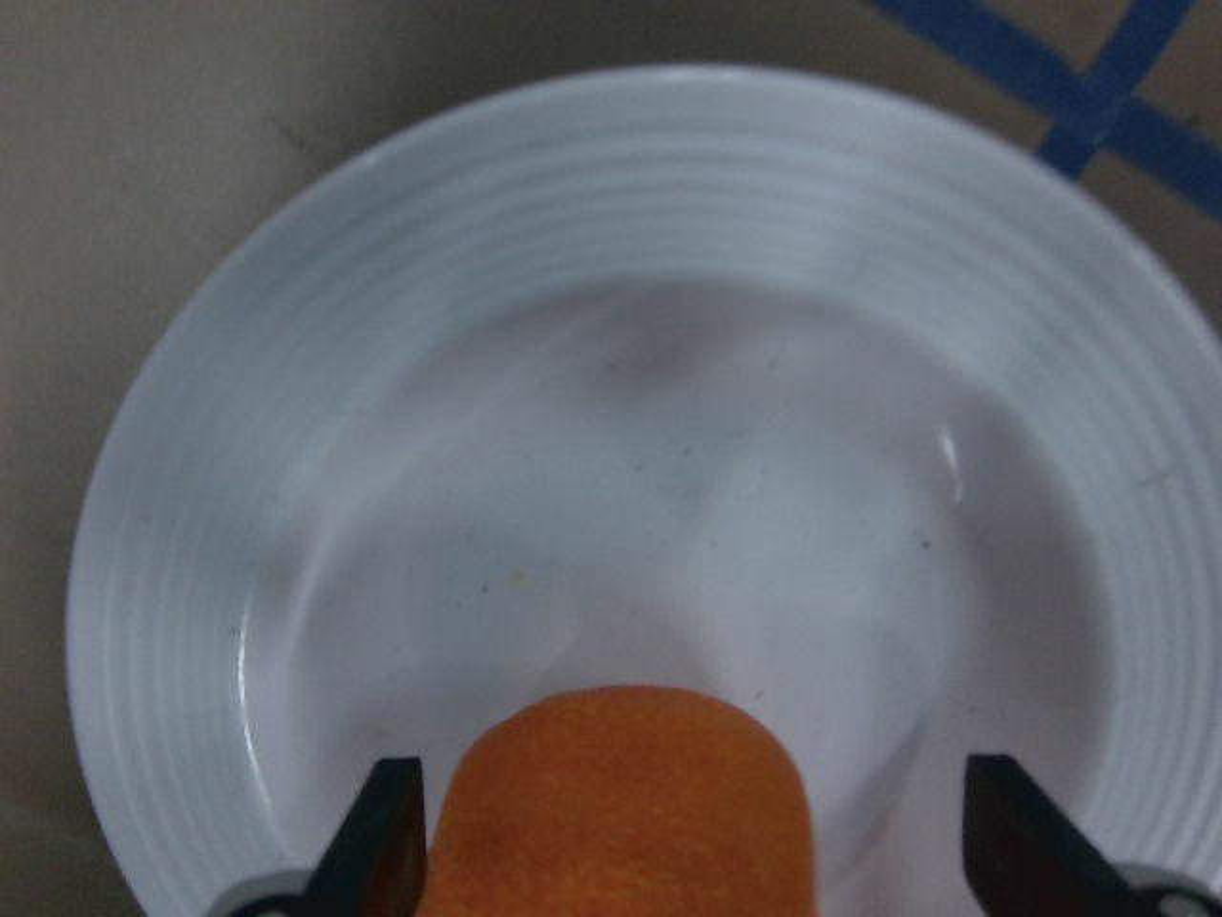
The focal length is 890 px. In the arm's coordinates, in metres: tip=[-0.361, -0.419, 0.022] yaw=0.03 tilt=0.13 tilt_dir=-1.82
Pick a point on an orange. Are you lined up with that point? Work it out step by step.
Orange: pixel (613, 801)
Spot straight below the gripper: (684, 779)
Error right in the picture ≈ -0.012 m
Error up in the picture ≈ 0.002 m
Picture right, in the arm's axes = (cos(yaw), sin(yaw)) = (cos(0.03), sin(0.03)) = (1.000, 0.030)
Picture up, in the arm's axes = (-sin(yaw), cos(yaw)) = (-0.030, 1.000)
Move = error right × picture right + error up × picture up = -0.012 × (1.000, 0.030) + 0.002 × (-0.030, 1.000) = (-0.012, 0.002) m
Target = tip + move = (-0.361, -0.419) + (-0.012, 0.002) = (-0.373, -0.417) m
Length of the move = √((-0.012)² + 0.002²) = 0.012 m
Lined up (within 0.02 m)? 0.012 < 0.02, so yes
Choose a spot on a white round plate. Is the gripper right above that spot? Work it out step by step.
White round plate: pixel (736, 383)
Spot straight below the gripper: (684, 779)
Error right in the picture ≈ 0.011 m
Error up in the picture ≈ 0.069 m
Picture right, in the arm's axes = (cos(yaw), sin(yaw)) = (cos(0.03), sin(0.03)) = (1.000, 0.030)
Picture up, in the arm's axes = (-sin(yaw), cos(yaw)) = (-0.030, 1.000)
Move = error right × picture right + error up × picture up = 0.011 × (1.000, 0.030) + 0.069 × (-0.030, 1.000) = (0.009, 0.069) m
Target = tip + move = (-0.361, -0.419) + (0.009, 0.069) = (-0.352, -0.350) m
Length of the move = √(0.009² + 0.069²) = 0.070 m
Lined up (within 0.02 m)? 0.070 ≥ 0.02, so no
